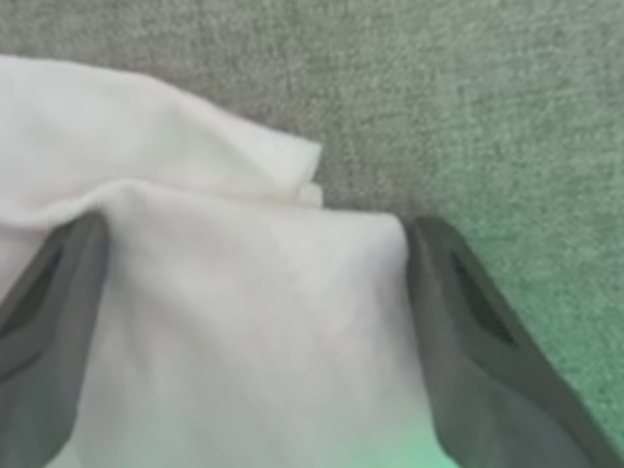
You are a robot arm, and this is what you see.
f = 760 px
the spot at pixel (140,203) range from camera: 9 cm
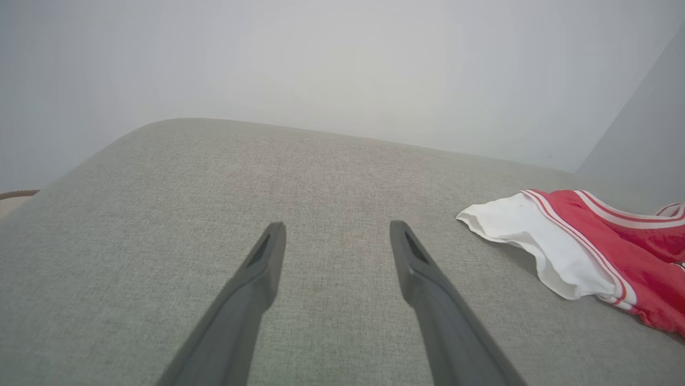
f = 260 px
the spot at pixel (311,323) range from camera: 18 cm
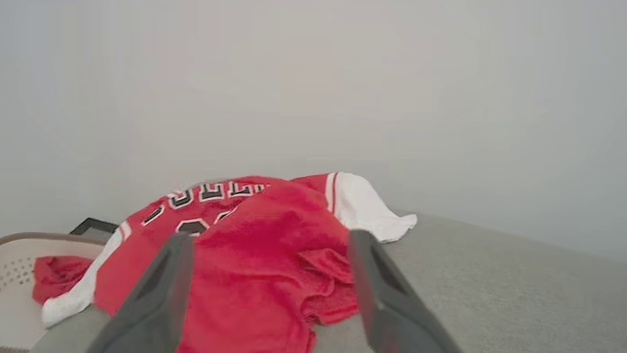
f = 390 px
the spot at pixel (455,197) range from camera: 70 cm
